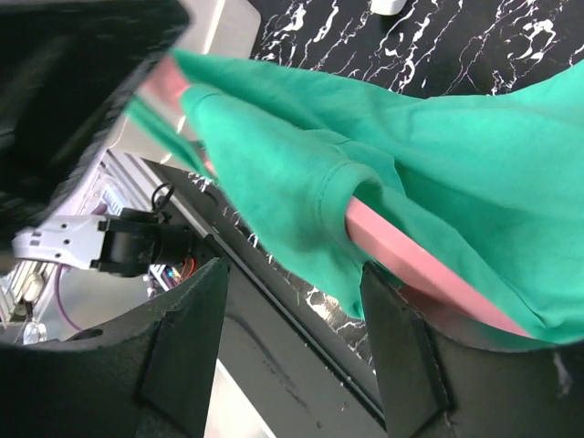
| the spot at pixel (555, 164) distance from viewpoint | 11.2 in |
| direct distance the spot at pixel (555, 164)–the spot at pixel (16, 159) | 13.6 in |
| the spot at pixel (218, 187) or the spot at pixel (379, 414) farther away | the spot at pixel (218, 187) |
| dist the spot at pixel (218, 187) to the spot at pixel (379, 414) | 14.8 in |
